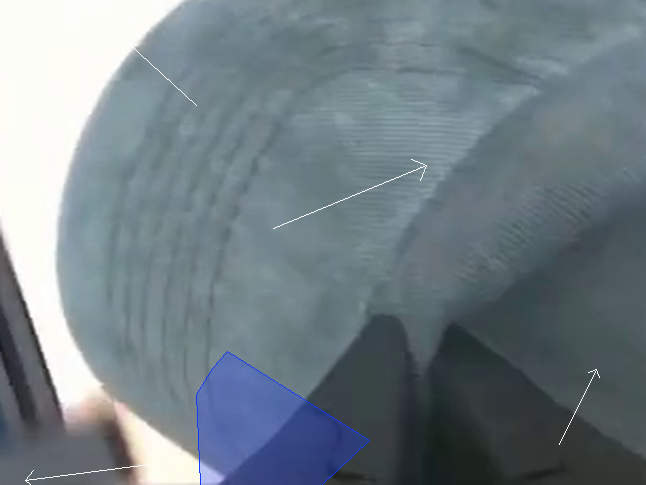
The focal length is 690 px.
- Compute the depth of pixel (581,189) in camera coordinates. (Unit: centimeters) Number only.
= 10.0
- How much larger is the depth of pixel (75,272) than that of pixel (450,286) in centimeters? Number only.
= 3.7
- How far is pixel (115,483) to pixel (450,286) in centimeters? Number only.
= 14.3
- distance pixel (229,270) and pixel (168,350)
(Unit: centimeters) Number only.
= 2.3
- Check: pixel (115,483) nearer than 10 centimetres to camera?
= No.
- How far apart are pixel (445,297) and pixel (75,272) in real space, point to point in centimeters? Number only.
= 7.8
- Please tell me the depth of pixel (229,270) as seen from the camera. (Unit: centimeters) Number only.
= 12.3
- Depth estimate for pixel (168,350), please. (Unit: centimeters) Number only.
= 13.3
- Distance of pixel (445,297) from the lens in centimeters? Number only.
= 10.3
